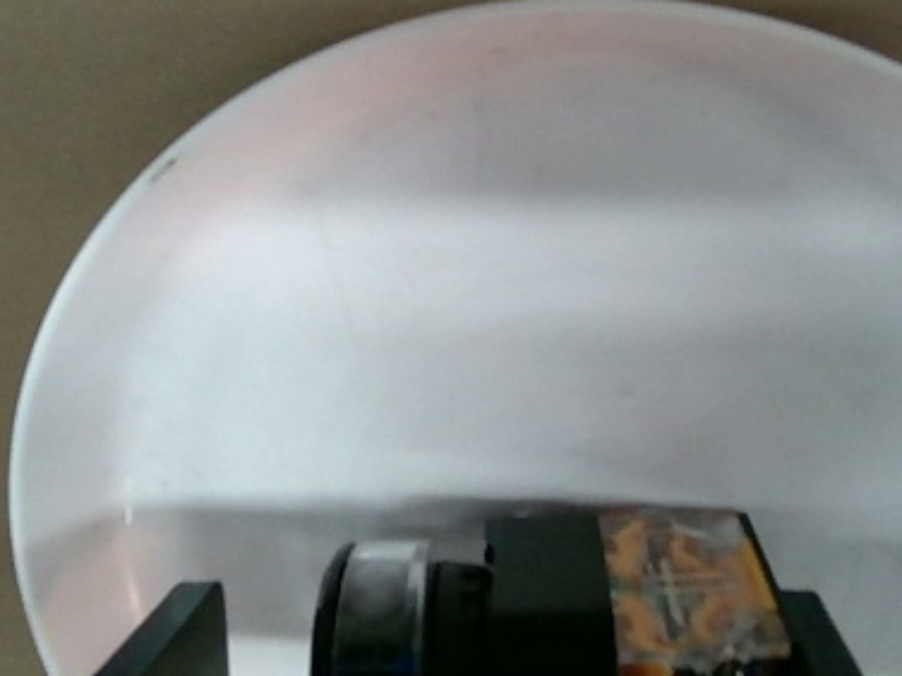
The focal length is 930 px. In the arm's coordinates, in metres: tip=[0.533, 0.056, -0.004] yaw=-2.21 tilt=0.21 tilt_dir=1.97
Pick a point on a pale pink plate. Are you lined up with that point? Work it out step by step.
Pale pink plate: at (632, 250)
Where the gripper would land: (506, 612)
Gap right in the picture ≈ 0.023 m
Gap up in the picture ≈ 0.067 m
Picture right, in the arm's axes = (cos(yaw), sin(yaw)) = (cos(-2.21), sin(-2.21)) = (-0.597, -0.803)
Picture up, in the arm's axes = (-sin(yaw), cos(yaw)) = (0.803, -0.597)
Move = gap right * picture right + gap up * picture up = 0.023 * (-0.597, -0.803) + 0.067 * (0.803, -0.597) = (0.040, -0.058) m
Goal = tip + move = (0.533, 0.056) + (0.040, -0.058) = (0.573, -0.002) m
Length of the move = sqrt(0.040^2 + (-0.058)^2) = 0.070 m
Lined up (within 0.02 m)? 0.070 >= 0.02, so no
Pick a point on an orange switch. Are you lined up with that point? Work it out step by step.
Orange switch: at (586, 646)
Where the gripper would land: (506, 612)
Gap right in the picture ≈ 0.017 m
Gap up in the picture ≈ 0.020 m, ignoring height (the point only appears below the landing spot because of the viewpoint)
Picture right, in the arm's axes = (cos(yaw), sin(yaw)) = (cos(-2.21), sin(-2.21)) = (-0.597, -0.803)
Picture up, in the arm's axes = (-sin(yaw), cos(yaw)) = (0.803, -0.597)
Move = gap right * picture right + gap up * picture up = 0.017 * (-0.597, -0.803) + 0.020 * (0.803, -0.597) = (0.006, -0.026) m
Goal = tip + move = (0.533, 0.056) + (0.006, -0.026) = (0.539, 0.030) m
Length of the move = sqrt(0.006^2 + (-0.026)^2) = 0.027 m
Lined up (within 0.02 m)? 0.027 >= 0.02, so no
